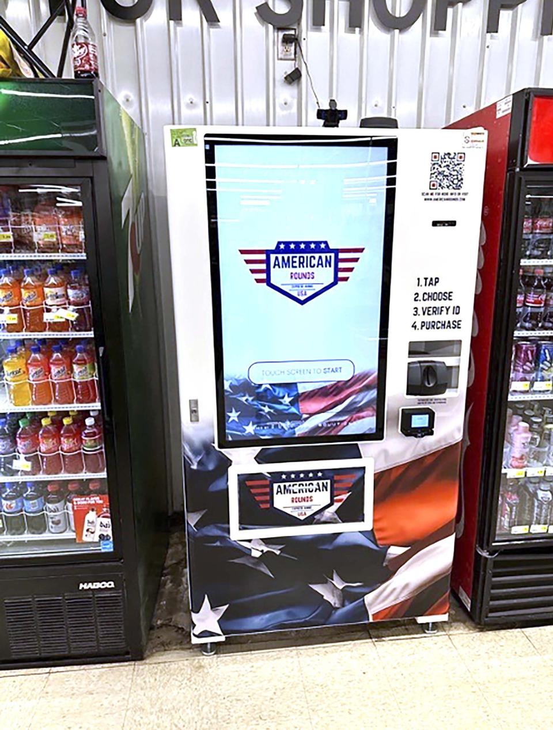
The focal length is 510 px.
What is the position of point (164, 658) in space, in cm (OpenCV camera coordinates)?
(-48, 126, 219)

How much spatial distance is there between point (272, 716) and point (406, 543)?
0.85 meters

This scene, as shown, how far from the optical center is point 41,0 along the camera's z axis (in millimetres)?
2395

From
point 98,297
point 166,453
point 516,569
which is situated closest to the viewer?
point 98,297

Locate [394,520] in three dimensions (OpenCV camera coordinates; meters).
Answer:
(0.50, 0.66, 2.18)

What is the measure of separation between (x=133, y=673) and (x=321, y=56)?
2.98m

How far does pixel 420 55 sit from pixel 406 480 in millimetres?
2125

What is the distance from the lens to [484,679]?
208cm

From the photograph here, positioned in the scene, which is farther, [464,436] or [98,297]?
[464,436]

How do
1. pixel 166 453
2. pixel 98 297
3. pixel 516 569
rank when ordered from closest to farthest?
1. pixel 98 297
2. pixel 516 569
3. pixel 166 453

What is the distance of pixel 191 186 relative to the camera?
178cm

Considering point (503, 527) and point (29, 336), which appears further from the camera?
point (503, 527)

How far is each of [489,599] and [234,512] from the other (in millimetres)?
1225

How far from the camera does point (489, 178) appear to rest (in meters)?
2.07

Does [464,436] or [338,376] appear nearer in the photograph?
[338,376]

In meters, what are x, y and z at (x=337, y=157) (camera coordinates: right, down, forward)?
(0.22, -0.74, 1.82)

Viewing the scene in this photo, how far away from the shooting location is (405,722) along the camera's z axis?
6.20ft

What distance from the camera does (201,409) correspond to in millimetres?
1966

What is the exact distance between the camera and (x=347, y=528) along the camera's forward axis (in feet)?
7.07

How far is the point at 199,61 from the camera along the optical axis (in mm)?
2541

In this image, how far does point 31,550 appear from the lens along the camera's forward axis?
2.10 m

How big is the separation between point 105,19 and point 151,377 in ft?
5.66

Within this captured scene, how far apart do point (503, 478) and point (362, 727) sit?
119 cm
